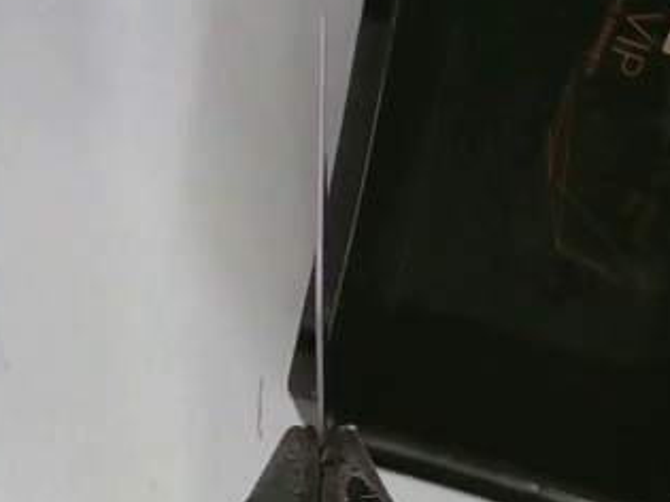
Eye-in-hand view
Farther one, the spot at (218, 441) or the spot at (628, 124)?
Answer: The spot at (218, 441) is farther.
Along the viewing direction, how far away is the spot at (135, 337)?
Answer: Depth: 14.1 inches.
For this image, determine the depth of the spot at (415, 271).
Answer: About 12.5 inches.
Give the depth of the spot at (609, 396) relative to the camera.
Answer: Around 12.0 inches.
Compute the norm of the vector from the spot at (135, 337) to the spot at (422, 279).
Answer: About 4.7 inches apart.
Give the depth of the spot at (422, 279) relative to the camera.
Answer: It's 12.5 inches away.
Tell me how far into the scene the spot at (554, 452) sits, measured from the camera.
Answer: The spot at (554, 452) sits about 11.4 inches away.
